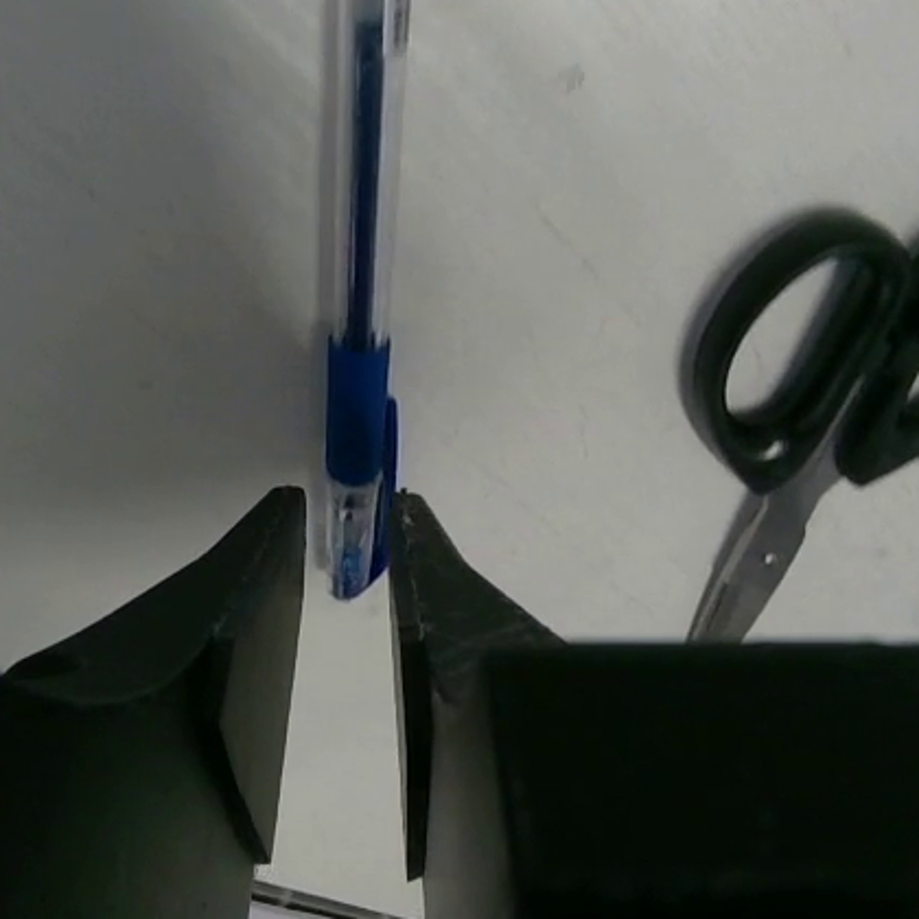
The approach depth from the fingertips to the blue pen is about 1 inch.
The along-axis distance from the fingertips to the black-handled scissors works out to 1 inch.
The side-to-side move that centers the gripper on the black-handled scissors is 4 inches right.
